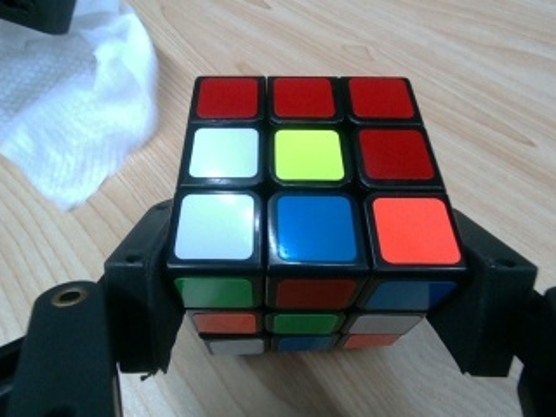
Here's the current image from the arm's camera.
The range from the camera to the surface at 306,369 is 12.1 cm.
Comparing the surface at 37,198 and the surface at 417,263, the more distant object is the surface at 37,198.
Of the pair the wipe located at 68,96 and the surface at 339,350, the one farther out is the wipe located at 68,96.
Of the surface at 485,42 and the surface at 504,146, the more distant from the viewpoint is the surface at 485,42.
